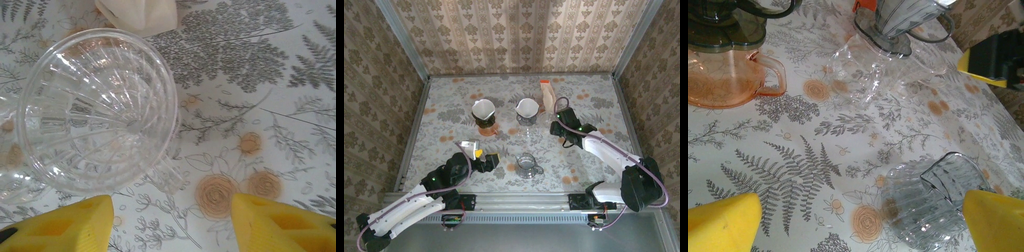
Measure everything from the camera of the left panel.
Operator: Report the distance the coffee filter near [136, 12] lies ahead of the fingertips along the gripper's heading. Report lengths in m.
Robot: approx. 0.143 m
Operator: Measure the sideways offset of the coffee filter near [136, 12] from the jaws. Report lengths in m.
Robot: left 0.030 m
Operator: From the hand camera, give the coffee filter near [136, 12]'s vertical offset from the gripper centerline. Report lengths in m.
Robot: up 0.087 m
